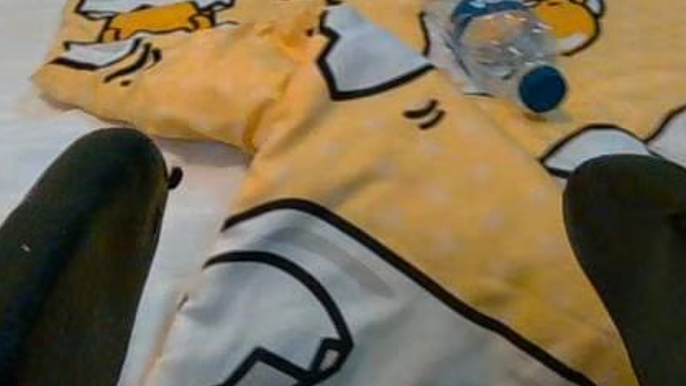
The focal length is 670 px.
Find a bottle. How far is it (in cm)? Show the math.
Location: (496, 38)
Opposite edges: (463, 67), (525, 5)
Size in the image = √((525 − 463)² + (67 − 5)²) = 88 px
True size ≈ 6.1 cm
Distance = focal length × true size ÷ size in the image = 670 × 6.1 ÷ 88 = 46.4 cm
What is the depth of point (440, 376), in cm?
33.2
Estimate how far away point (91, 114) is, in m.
0.452
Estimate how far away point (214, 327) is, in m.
0.318
